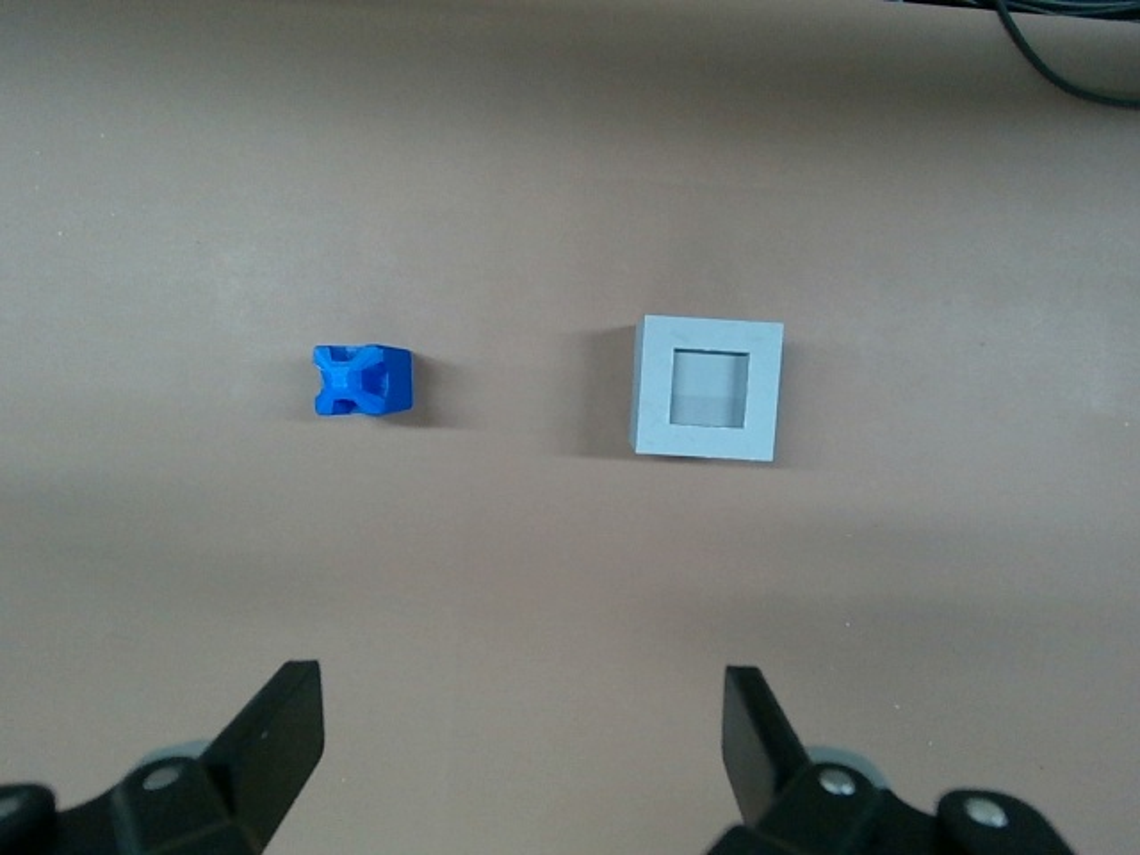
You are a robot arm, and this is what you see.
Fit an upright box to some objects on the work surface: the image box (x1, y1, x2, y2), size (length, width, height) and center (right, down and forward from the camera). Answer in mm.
1. small blue block: [314, 344, 413, 417]; [47, 46, 92]; [-137, -32, 476] mm

